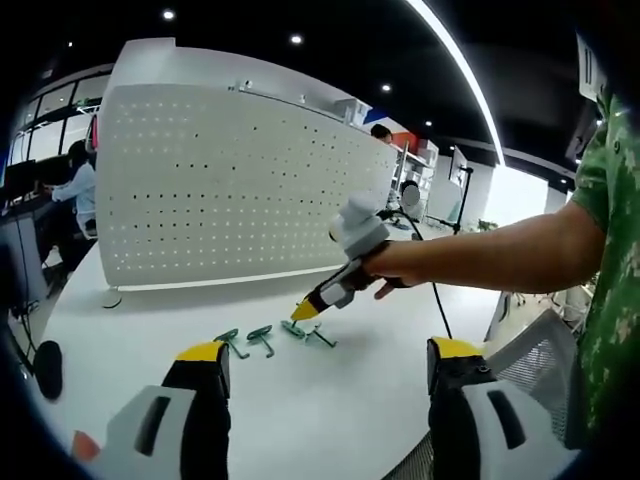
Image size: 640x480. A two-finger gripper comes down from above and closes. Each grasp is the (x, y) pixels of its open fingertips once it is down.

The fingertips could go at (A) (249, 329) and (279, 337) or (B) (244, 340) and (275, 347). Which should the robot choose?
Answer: A

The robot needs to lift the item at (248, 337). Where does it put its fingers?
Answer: [[251, 327], [267, 344]]

